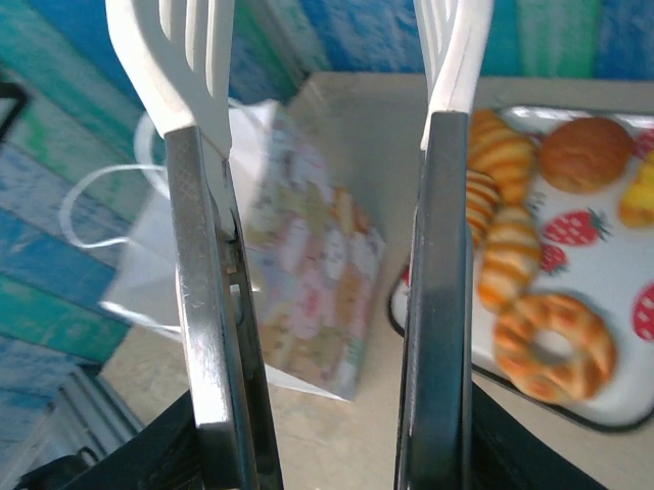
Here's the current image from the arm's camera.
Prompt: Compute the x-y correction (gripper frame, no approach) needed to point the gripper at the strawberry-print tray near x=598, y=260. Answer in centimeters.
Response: Move 27.8 centimeters right and 13.6 centimeters down.

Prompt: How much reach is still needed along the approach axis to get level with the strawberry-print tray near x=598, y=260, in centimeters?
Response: Approx. 29.3 centimeters.

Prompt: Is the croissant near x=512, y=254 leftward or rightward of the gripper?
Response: For the croissant near x=512, y=254, it's right.

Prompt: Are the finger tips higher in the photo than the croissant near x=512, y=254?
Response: No.

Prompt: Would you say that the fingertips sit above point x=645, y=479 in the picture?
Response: Yes.

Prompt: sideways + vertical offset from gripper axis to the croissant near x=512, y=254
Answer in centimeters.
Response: Move the gripper 19.0 centimeters right and 13.4 centimeters down.

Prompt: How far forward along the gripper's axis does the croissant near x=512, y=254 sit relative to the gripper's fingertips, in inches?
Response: About 11.8 inches.

